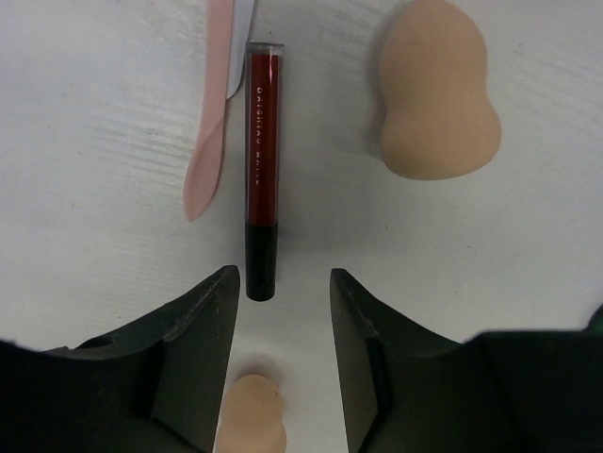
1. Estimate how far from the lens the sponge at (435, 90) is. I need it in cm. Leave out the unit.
10.8
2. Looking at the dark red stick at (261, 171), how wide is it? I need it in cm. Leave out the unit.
1.2
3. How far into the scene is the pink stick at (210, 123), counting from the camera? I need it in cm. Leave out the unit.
13.6
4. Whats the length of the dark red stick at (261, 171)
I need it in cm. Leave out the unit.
10.2
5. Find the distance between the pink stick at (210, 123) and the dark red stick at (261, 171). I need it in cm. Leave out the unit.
2.6
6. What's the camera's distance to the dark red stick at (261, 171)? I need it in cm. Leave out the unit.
13.7
